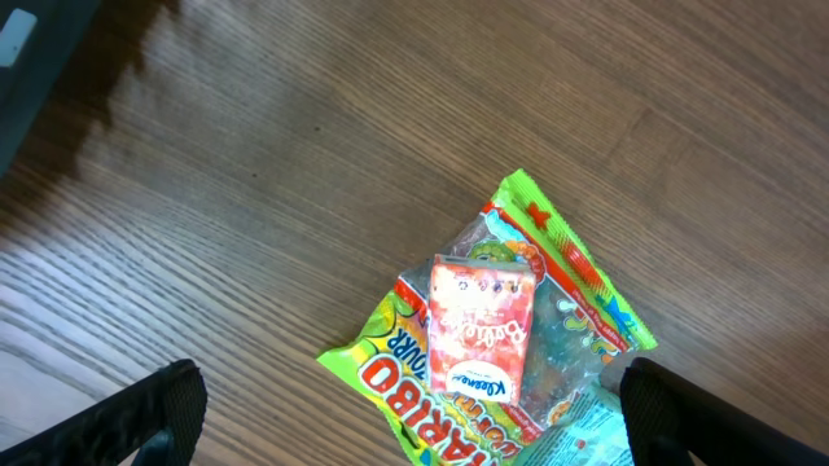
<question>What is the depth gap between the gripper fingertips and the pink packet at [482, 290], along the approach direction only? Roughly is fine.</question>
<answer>About 103mm, forward only.</answer>
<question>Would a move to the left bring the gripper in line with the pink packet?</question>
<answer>No.</answer>
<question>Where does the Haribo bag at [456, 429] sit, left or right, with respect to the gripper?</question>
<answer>Right.</answer>
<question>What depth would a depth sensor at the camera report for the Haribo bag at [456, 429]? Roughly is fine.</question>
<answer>About 249mm.</answer>
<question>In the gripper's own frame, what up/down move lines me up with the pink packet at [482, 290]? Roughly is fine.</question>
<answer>It's 44mm down.</answer>
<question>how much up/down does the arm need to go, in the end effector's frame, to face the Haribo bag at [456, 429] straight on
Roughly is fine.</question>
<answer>142mm down relative to the gripper axis.</answer>
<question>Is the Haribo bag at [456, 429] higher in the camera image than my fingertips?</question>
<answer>No.</answer>
